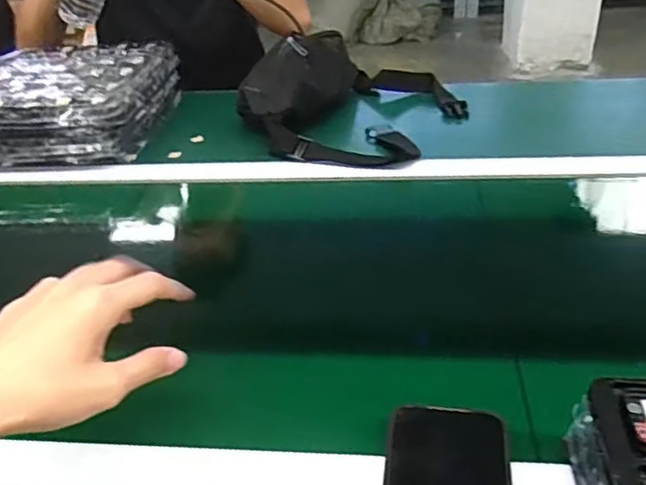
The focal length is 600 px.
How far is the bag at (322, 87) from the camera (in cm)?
87.2
